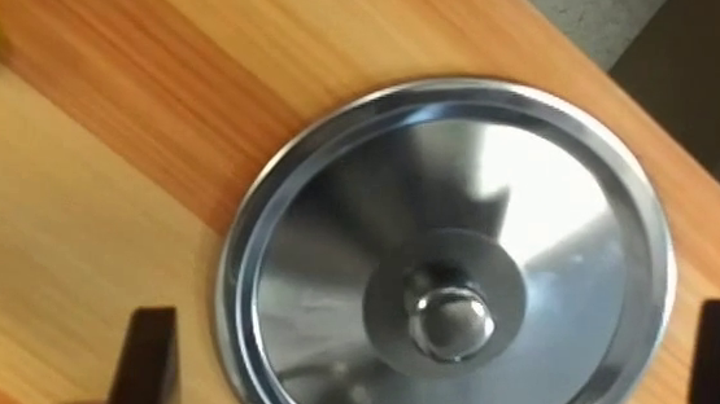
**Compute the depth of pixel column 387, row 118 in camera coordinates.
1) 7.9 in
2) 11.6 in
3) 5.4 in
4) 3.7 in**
1

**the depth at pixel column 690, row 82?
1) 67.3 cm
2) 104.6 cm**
1

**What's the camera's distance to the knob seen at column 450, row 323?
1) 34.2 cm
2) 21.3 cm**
2

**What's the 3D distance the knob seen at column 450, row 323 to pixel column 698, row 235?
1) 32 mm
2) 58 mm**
2

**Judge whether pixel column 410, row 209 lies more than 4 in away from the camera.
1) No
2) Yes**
2

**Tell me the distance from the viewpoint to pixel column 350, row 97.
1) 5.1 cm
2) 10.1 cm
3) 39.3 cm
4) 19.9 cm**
4

